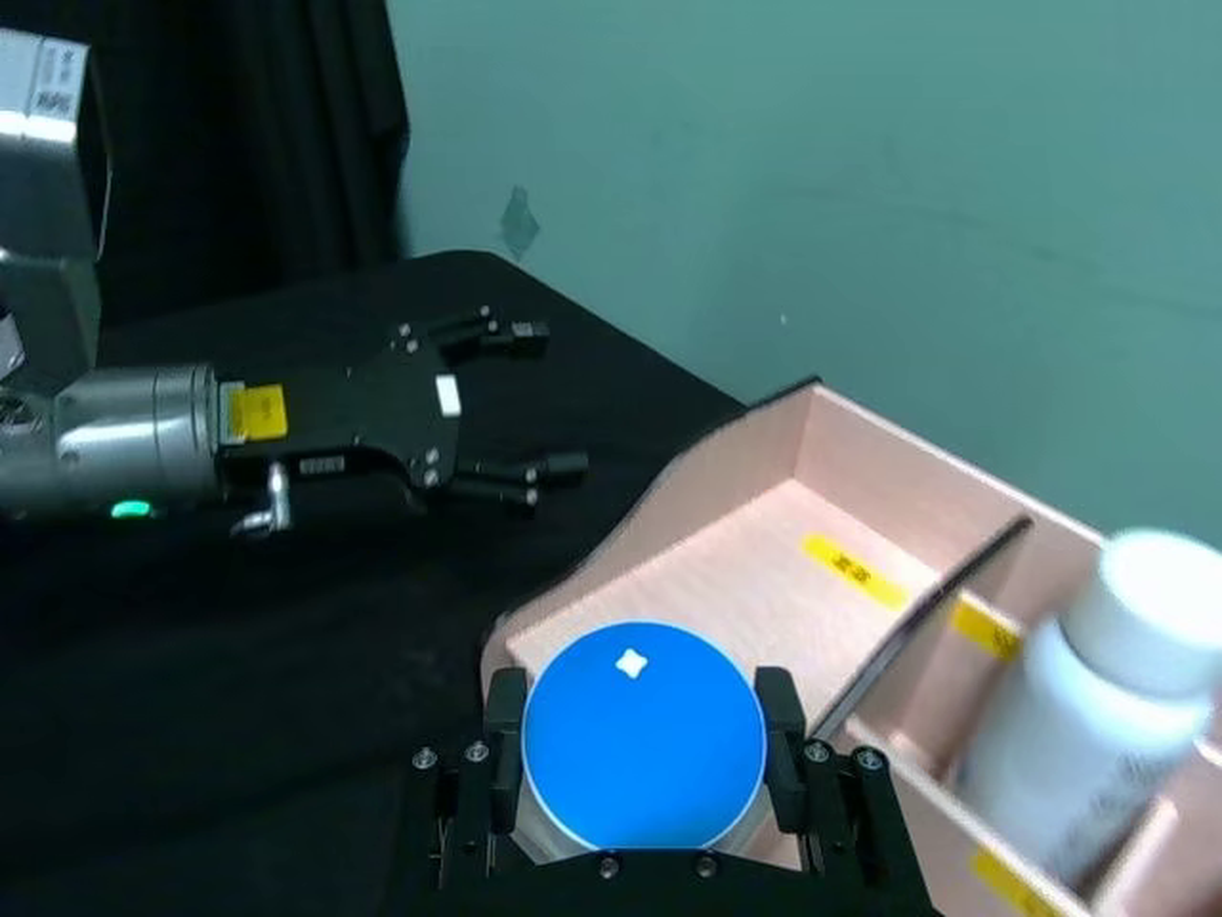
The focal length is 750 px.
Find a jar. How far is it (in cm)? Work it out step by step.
Position in the image: (646, 749)
Edge pixels: (524, 735), (764, 735)
Size in pixels = 764 - 524 = 240 px
Physical size ≈ 4.6 cm
Distance = focal length · physical size / size in pixels = 750 · 4.6 / 240 = 14.4 cm
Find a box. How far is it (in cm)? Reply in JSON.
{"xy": [764, 518], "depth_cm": 35.3}
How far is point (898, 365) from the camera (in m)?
0.47
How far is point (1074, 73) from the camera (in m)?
0.34
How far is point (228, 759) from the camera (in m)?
0.34
